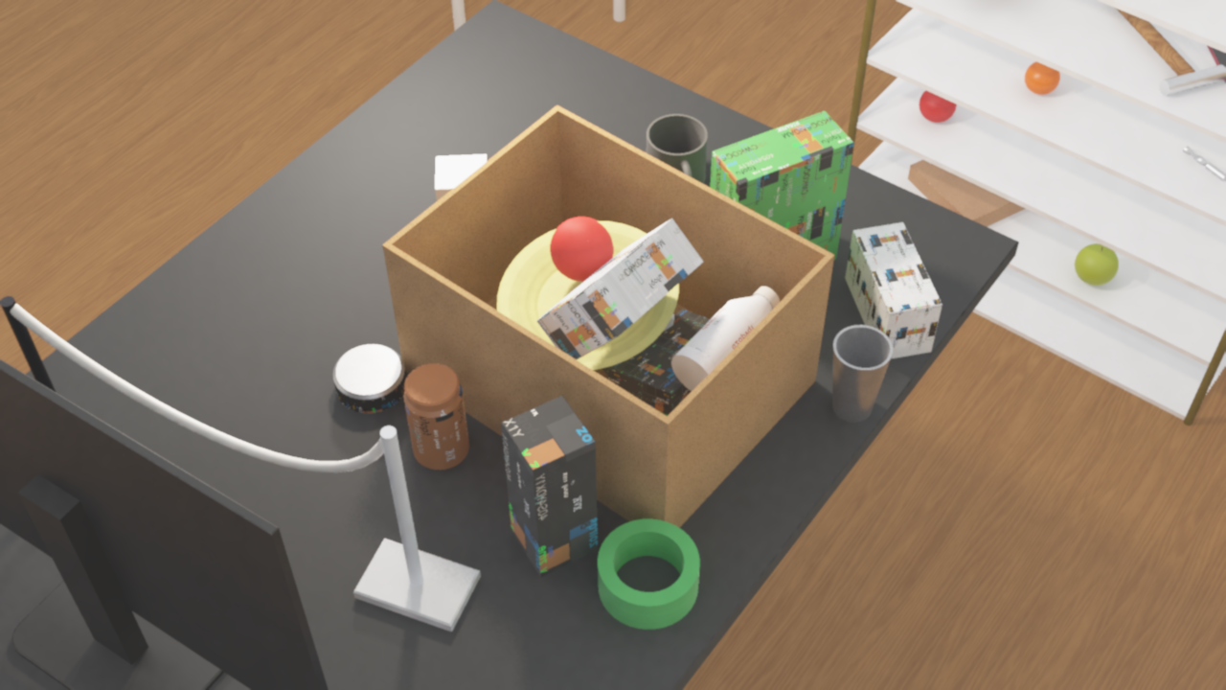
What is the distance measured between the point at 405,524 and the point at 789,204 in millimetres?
626

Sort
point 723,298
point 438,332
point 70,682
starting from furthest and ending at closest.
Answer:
point 723,298
point 438,332
point 70,682

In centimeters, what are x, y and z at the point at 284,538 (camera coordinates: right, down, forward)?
(-36.7, 21.6, 172.4)

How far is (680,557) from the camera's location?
166.6cm

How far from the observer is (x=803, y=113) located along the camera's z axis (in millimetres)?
3463

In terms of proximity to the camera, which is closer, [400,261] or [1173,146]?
[400,261]

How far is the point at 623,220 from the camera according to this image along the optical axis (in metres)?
1.910

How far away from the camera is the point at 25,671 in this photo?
161.8cm

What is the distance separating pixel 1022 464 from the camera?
283.4cm

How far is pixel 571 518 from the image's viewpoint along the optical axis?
1637 mm

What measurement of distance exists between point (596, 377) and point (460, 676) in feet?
1.130

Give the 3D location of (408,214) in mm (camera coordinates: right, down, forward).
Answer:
(-272, -174, 2054)

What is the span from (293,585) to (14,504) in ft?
1.503

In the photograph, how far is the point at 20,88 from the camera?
11.591ft

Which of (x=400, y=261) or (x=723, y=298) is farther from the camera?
(x=723, y=298)

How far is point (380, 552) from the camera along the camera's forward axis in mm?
1693

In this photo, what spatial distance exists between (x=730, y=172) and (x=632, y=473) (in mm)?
390

